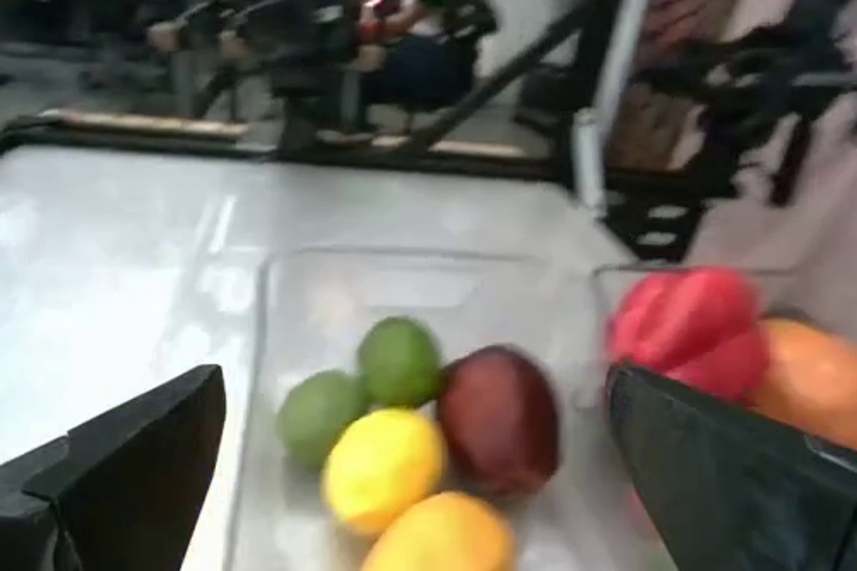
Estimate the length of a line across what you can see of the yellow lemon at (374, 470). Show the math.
Actual size ≈ 6.0 cm
Edge pixels: (329, 506), (435, 424)
Apparent size = √((435 - 329)² + (506 - 424)²) = 134 px
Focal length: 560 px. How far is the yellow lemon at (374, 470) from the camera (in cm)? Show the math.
Distance = focal length × actual size / apparent size = 560 × 6.0 / 134 = 25.1 cm
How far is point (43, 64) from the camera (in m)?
4.70
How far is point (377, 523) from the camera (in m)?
0.23
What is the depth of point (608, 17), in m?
0.66
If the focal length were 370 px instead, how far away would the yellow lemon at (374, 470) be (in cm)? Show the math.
Distance = focal length × actual size / apparent size = 370 × 6.0 / 134 = 16.6 cm
